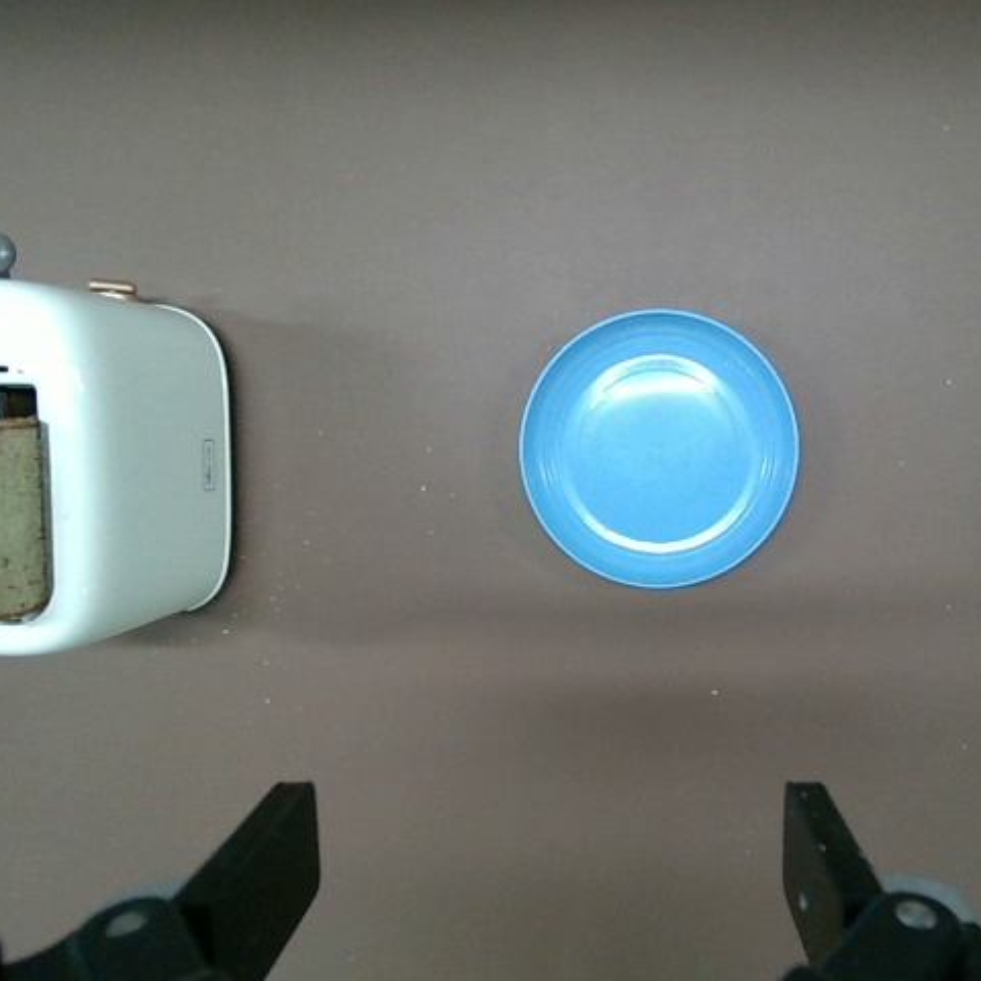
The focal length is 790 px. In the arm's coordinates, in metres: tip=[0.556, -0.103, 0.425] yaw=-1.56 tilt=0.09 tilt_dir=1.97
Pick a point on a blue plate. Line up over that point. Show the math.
Blue plate: pixel (659, 434)
Where the gripper would land: (637, 512)
Error right in the image ≈ 0.017 m
Error up in the image ≈ 0.058 m
Image right, in the arm's axes = (cos(yaw), sin(yaw)) = (cos(-1.56), sin(-1.56)) = (0.011, -1.000)
Image up, in the arm's axes = (-sin(yaw), cos(yaw)) = (1.000, 0.011)
Move = error right · image right + error up · image up = 0.017 · (0.011, -1.000) + 0.058 · (1.000, 0.011) = (0.058, -0.016) m
Target = tip + move = (0.556, -0.103) + (0.058, -0.016) = (0.614, -0.119) m
Length of the move = √(0.058² + (-0.016)²) = 0.060 m
Lined up to begin with (within 0.02 m)? 0.060 ≥ 0.02, so no
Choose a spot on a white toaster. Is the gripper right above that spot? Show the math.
White toaster: pixel (121, 372)
Where the gripper would land: (637, 512)
Error right in the image ≈ -0.308 m
Error up in the image ≈ 0.107 m
Image right, in the arm's axes = (cos(yaw), sin(yaw)) = (cos(-1.56), sin(-1.56)) = (0.011, -1.000)
Image up, in the arm's axes = (-sin(yaw), cos(yaw)) = (1.000, 0.011)
Move = error right · image right + error up · image up = -0.308 · (0.011, -1.000) + 0.107 · (1.000, 0.011) = (0.104, 0.309) m
Target = tip + move = (0.556, -0.103) + (0.104, 0.309) = (0.660, 0.206) m
Length of the move = √(0.104² + 0.309²) = 0.326 m
Lined up (within 0.02 m)? 0.326 ≥ 0.02, so no
